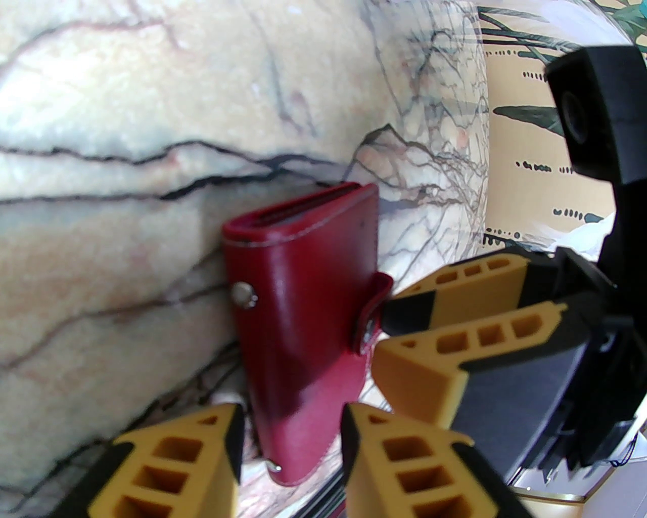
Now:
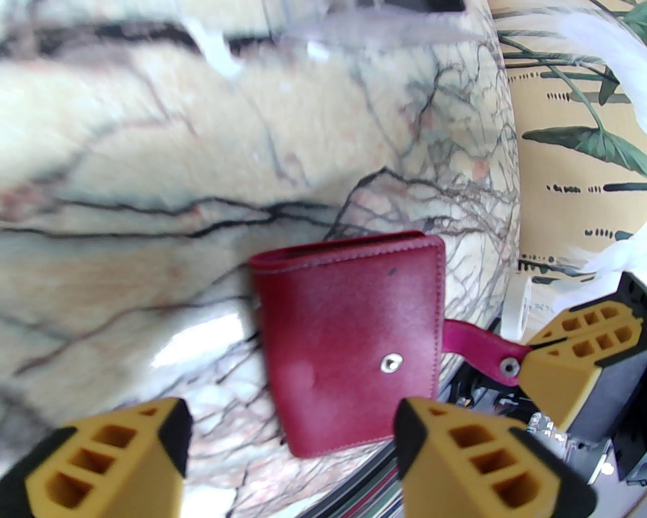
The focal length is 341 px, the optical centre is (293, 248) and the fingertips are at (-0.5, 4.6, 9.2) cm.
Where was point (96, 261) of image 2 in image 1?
[18, 243]
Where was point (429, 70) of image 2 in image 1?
[427, 28]
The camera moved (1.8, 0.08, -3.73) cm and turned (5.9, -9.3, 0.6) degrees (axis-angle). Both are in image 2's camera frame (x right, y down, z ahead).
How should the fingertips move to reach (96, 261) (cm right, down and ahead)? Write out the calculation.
Match in image 1: (18, 243)
Lens distortion: too large to triangulate
Depth ≈ 9.0 cm
Right of the camera ≈ -6.0 cm
Down from the camera ≈ 0.4 cm
From the fingertips = (right, down, depth) − fingertips = (-6.0, 0.4, 9.0) − (-0.5, 4.6, 9.2) = (-5.5, -4.2, -0.2) cm
Between the fingers? no
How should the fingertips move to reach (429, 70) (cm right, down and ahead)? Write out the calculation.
Match in image 1: (427, 28)
Lens distortion: too large to triangulate
Depth ≈ 22.4 cm
Right of the camera ≈ 10.8 cm
Down from the camera ≈ -14.2 cm
From the fingertips = (right, down, depth) − fingertips = (10.8, -14.2, 22.4) − (-0.5, 4.6, 9.2) = (11.3, -18.8, 13.2) cm
Between the fingers? no
